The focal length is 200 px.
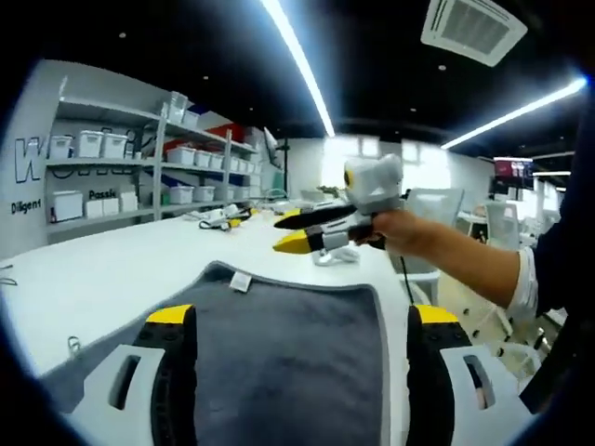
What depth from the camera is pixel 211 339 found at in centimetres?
19.9

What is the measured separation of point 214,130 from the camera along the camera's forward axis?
3.577 meters

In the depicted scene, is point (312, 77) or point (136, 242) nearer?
point (136, 242)

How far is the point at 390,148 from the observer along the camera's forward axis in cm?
489.8

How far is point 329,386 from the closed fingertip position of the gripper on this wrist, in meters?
0.121

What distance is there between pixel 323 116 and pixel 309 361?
14.450 feet

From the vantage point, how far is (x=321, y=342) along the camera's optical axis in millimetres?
217

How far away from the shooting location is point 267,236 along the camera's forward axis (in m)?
0.779

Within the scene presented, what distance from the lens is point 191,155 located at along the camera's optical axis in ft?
7.982

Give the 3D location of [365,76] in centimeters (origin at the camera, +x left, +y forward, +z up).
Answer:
(-100.2, 235.3, 227.5)

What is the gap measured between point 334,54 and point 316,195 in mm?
2107

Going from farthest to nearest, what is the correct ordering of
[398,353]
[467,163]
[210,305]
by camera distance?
[467,163] → [210,305] → [398,353]

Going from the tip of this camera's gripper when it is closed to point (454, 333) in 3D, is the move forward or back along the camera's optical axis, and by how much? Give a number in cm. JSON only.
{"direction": "back", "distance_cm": 6.2}

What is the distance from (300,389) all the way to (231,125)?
15.844 ft

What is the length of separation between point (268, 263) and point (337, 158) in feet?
17.295

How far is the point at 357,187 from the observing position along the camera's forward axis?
243 millimetres

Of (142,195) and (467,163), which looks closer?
(142,195)

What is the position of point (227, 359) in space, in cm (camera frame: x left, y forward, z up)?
(8.4, 17.2, -15.5)

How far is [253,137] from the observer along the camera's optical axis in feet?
14.763

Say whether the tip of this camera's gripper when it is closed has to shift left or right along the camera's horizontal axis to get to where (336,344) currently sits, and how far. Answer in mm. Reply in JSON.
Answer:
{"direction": "right", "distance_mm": 46}

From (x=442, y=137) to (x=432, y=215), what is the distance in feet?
16.679

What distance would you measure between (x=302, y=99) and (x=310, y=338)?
4052 mm

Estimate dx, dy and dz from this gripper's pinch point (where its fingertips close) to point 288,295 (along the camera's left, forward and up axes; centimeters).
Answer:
(2.1, 20.8, -7.8)

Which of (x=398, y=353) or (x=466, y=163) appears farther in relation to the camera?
(x=466, y=163)

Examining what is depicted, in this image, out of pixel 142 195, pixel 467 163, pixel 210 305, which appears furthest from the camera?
pixel 467 163

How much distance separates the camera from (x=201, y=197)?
2.912 metres

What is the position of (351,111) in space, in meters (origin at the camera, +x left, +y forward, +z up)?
(-1.101, 3.754, 2.441)
